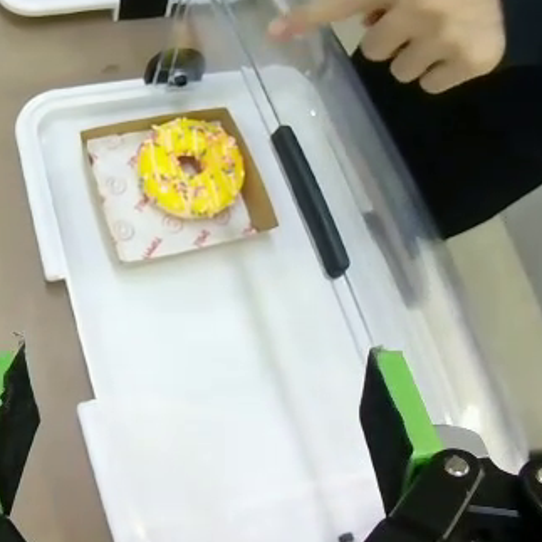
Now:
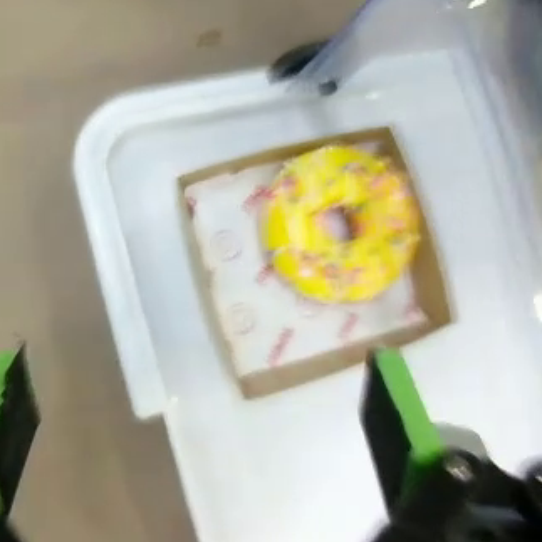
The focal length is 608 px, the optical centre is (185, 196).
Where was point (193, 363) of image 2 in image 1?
[90, 255]
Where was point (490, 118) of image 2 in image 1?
[315, 113]
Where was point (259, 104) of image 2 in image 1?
[138, 97]
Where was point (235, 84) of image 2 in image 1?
[123, 85]
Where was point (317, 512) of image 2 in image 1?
[189, 374]
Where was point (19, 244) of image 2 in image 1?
out of view
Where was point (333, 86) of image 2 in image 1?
[183, 80]
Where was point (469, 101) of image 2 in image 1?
[297, 103]
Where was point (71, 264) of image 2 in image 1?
[10, 193]
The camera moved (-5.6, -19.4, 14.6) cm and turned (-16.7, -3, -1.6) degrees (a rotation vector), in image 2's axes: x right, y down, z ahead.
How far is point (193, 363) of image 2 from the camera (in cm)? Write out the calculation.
In image 1: (90, 255)
Lens distortion: small
Corrected for the turn = (90, 255) rotated by (16.7, 3, 1.6) degrees = (122, 74)
Parallax in y = 74 - 363 = -289 px
Pixels from centre = 74 - 196 = -122 px
Depth = (focal length · move down - pixels from centre · move ahead) / parallax = (608 · (-19.4) - (-122) · 14.6) / (-289) = (-11795.2 - (-1781.2)) / (-289) = -10014 / (-289) = 34.7 cm
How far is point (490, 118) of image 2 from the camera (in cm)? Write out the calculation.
In image 1: (315, 113)
Lens distortion: too large to triangulate
Depth ≈ 40.7 cm
